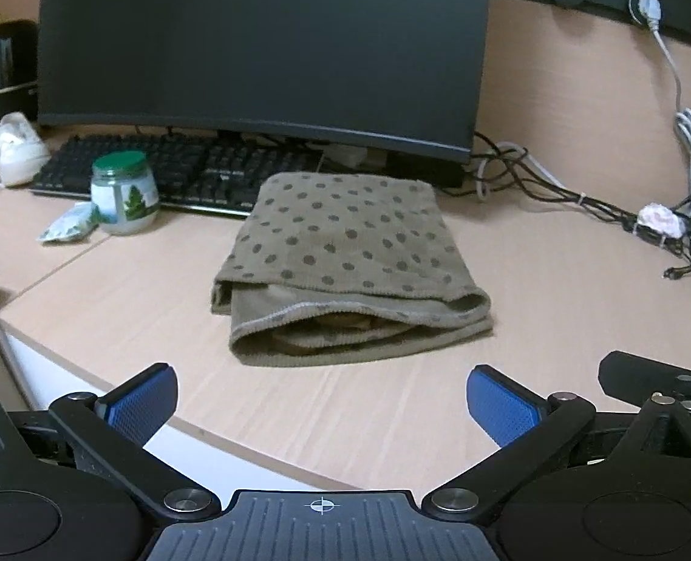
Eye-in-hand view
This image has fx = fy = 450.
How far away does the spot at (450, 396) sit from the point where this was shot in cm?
29.9

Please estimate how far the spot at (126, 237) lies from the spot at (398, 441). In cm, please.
36.2

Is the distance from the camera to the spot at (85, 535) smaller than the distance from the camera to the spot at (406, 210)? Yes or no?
Yes

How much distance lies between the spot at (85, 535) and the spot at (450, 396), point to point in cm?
27.6

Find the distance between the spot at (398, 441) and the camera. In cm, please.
26.6

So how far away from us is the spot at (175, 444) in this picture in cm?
28.2

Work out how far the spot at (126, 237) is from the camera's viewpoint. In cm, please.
45.8

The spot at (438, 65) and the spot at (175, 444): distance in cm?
42.5

